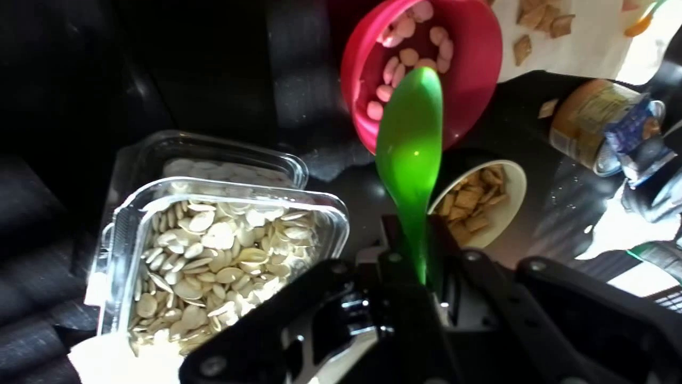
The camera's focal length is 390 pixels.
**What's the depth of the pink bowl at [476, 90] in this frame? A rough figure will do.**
About 30 centimeters

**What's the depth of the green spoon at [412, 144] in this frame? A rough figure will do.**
About 15 centimeters

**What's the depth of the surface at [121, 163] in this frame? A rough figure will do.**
About 25 centimeters

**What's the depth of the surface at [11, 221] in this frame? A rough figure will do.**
About 24 centimeters

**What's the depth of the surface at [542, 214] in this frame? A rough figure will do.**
About 53 centimeters

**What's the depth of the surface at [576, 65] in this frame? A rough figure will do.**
About 38 centimeters

